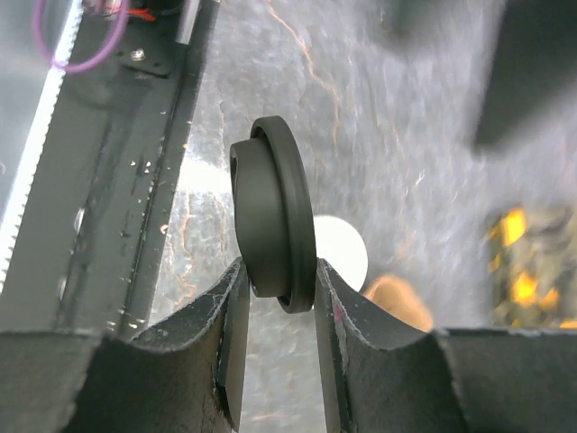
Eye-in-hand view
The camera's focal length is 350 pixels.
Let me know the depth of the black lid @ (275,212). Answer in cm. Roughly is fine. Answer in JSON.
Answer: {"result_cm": 13}
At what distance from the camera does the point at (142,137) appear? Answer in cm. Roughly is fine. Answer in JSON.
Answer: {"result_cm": 39}
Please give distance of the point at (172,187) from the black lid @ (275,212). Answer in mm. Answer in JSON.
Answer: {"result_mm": 303}
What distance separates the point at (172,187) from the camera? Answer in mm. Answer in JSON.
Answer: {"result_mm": 400}
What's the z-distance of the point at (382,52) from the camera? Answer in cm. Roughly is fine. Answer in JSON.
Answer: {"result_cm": 51}
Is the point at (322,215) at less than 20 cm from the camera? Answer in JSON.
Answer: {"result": false}
